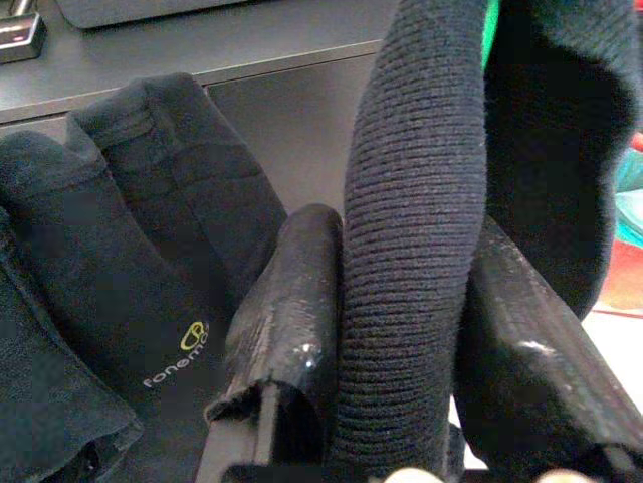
Prompt: How far is the black garment near (412, 252) from me, looking through this camera?
Response: 5.7 cm

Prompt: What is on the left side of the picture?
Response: It is a piece of dark folded fabric with a small yellow logo and pale lettering on it.

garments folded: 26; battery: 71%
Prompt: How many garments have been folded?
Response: 26 garments have been folded.

Prompt: which is deeper the point at (281, 75) or the point at (607, 56)
Response: the point at (281, 75)

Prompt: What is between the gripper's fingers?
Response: A piece of ribbed black fabric is between the fingers.

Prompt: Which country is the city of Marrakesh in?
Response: Marrakesh is in Morocco.

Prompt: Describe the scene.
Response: A gripper with dark, worn fingers is in front of a piece of ribbed black fabric. More dark fabric with a yellow logo lies to the left, next to a grey surface. Some red and teal colours show at the right edge.

